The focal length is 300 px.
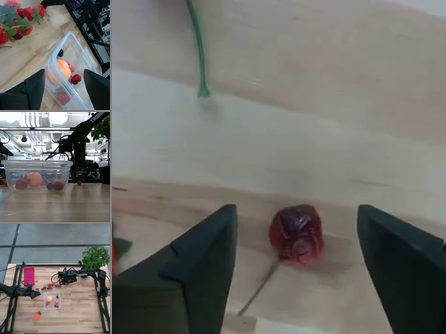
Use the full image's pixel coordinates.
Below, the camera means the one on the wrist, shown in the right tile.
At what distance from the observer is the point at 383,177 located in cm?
11.9

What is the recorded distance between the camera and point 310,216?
4.64 inches

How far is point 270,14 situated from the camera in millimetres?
106

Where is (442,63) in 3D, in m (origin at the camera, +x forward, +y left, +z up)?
(0.110, -0.060, 0.038)

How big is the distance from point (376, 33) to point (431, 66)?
2.4cm

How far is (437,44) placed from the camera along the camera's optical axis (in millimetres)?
109

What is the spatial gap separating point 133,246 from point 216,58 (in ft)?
0.265

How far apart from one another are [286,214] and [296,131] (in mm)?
32

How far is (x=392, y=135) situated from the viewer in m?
0.116

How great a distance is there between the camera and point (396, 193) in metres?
0.120

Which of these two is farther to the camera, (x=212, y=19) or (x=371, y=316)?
(x=371, y=316)

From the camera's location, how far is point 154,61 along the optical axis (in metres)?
0.108

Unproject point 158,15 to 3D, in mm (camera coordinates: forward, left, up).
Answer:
(105, 42, 53)

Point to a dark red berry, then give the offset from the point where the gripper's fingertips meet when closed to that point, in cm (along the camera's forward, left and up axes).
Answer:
[297, 233], offset (0.6, 0.3, -0.7)

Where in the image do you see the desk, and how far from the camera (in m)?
(371, 83), 0.111 m

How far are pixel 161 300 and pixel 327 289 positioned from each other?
0.308 feet

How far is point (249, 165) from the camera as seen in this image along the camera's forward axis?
0.382ft
